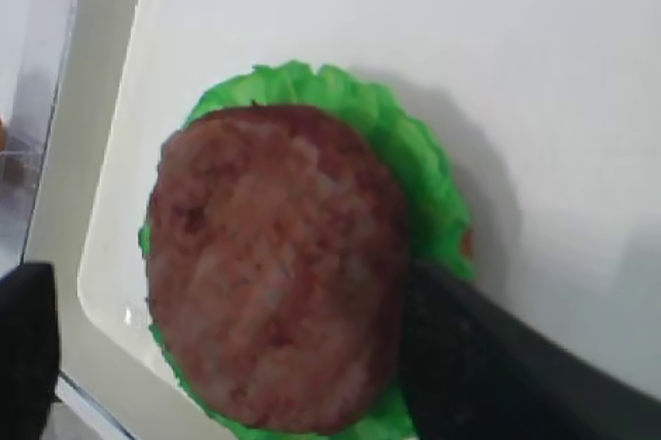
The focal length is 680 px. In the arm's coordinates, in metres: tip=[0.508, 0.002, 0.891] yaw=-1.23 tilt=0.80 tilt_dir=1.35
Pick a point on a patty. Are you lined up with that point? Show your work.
Patty: at (274, 263)
Going straight down, the gripper lands at: (362, 277)
Offset right in the picture ≈ -0.018 m
Offset up in the picture ≈ 0.002 m
Picture right, in the arm's axes = (cos(yaw), sin(yaw)) = (cos(-1.23), sin(-1.23)) = (0.334, -0.942)
Picture up, in the arm's axes = (-sin(yaw), cos(yaw)) = (0.942, 0.334)
Move = offset right × picture right + offset up × picture up = -0.018 × (0.334, -0.942) + 0.002 × (0.942, 0.334) = (-0.004, 0.018) m
Goal = tip + move = (0.508, 0.002) + (-0.004, 0.018) = (0.504, 0.020) m
Distance to move = √((-0.004)² + 0.018²) = 0.018 m
Lined up (within 0.02 m)? 0.018 < 0.02, so yes
